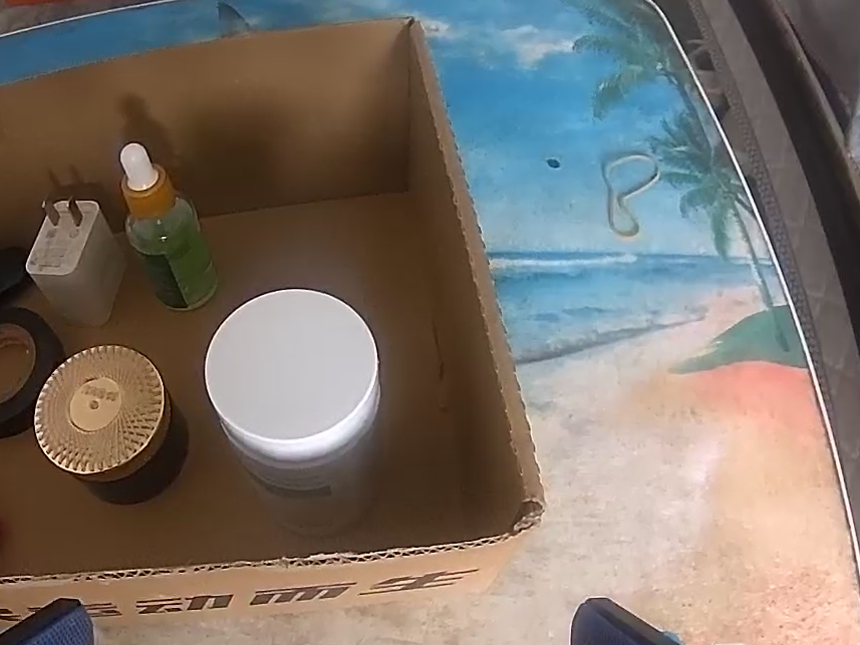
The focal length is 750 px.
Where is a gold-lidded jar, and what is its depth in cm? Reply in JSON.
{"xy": [108, 426], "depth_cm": 27.9}
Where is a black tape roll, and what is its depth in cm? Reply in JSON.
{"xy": [0, 369], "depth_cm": 34.3}
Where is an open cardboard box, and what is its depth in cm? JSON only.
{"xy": [483, 306], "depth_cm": 21.3}
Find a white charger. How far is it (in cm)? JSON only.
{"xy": [73, 266], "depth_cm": 30.8}
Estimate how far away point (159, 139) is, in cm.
31.8
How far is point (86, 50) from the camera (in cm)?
44.4
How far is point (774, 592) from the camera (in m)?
0.28
